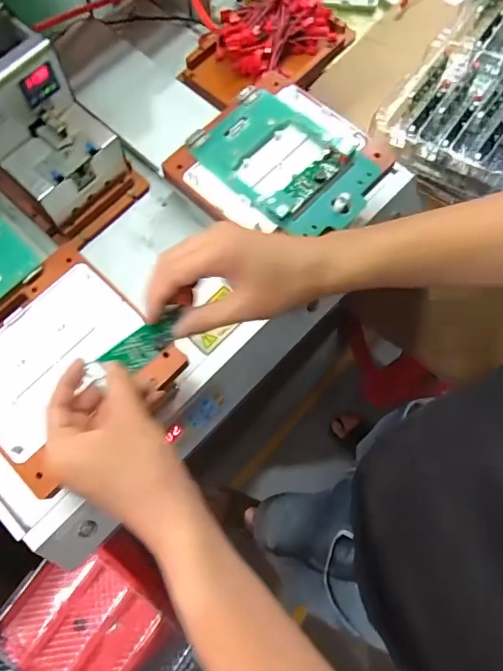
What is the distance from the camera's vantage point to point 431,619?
0.901 ft

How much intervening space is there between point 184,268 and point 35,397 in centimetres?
23.1

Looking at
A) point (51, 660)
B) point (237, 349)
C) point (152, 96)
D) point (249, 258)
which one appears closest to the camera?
point (249, 258)

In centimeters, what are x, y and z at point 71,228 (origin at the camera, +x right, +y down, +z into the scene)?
(-23.2, -13.5, 53.0)

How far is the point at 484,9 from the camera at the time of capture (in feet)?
2.12

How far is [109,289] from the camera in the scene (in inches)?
17.84

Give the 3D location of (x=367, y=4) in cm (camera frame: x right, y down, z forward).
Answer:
(21.6, -62.7, 86.5)

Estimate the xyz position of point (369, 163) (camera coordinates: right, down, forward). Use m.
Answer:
(0.132, -0.194, 0.505)

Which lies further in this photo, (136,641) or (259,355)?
(136,641)

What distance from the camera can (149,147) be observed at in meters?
0.64

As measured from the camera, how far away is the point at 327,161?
1.650 ft

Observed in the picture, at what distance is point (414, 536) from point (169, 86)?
615mm

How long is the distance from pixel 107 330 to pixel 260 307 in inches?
7.82

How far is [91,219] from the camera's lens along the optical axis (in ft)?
1.78

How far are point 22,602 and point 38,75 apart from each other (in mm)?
901

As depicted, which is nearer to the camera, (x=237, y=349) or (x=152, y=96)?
(x=237, y=349)

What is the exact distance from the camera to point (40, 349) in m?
0.43

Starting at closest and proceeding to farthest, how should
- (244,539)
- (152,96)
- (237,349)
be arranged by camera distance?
1. (237,349)
2. (152,96)
3. (244,539)

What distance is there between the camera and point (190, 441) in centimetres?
48.9

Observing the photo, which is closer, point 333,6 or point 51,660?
point 51,660

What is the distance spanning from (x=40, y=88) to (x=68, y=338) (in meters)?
0.28

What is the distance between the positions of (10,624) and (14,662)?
2.62 inches

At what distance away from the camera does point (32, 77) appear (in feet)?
1.49
